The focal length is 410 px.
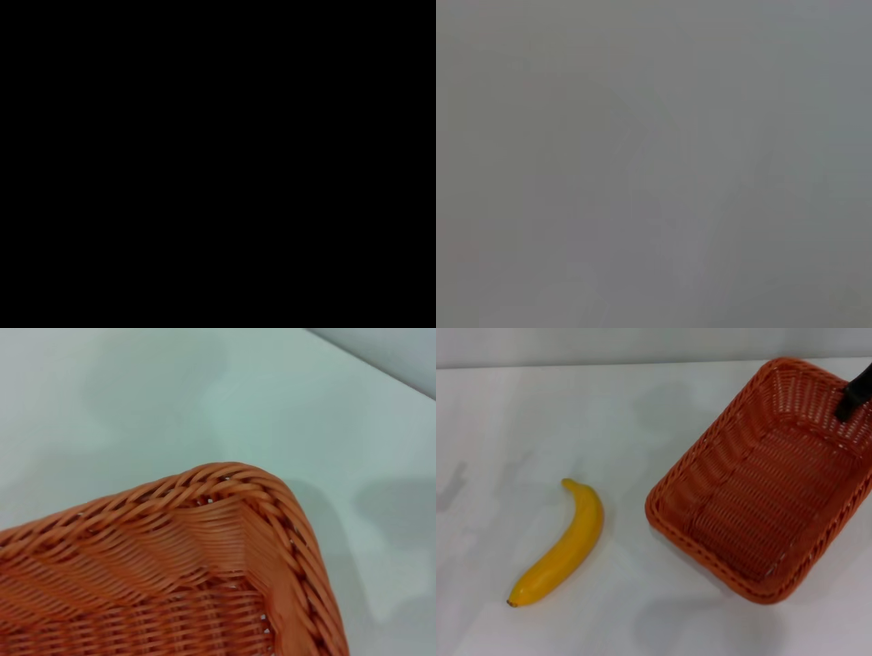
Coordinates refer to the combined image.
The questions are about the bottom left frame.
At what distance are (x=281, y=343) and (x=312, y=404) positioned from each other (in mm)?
62

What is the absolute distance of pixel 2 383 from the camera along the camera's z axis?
1.112 feet

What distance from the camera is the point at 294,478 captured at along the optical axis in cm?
33.2

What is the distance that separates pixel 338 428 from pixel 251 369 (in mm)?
89

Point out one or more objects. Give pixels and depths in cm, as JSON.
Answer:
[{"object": "table", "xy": [135, 396], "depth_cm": 33.8}]

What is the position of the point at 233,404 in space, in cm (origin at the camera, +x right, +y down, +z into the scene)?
(0.9, -7.3, 34.3)

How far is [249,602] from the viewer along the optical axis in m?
0.289

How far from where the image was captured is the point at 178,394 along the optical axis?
341 mm

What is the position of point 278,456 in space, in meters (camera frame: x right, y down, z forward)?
(0.045, -0.030, 0.335)

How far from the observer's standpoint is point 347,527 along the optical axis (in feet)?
1.067

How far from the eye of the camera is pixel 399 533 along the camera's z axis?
12.85 inches

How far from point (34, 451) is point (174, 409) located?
0.116 metres

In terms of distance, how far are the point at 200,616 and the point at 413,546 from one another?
173 millimetres

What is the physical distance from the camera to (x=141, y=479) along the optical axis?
0.325 meters

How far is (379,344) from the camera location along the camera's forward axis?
0.352m
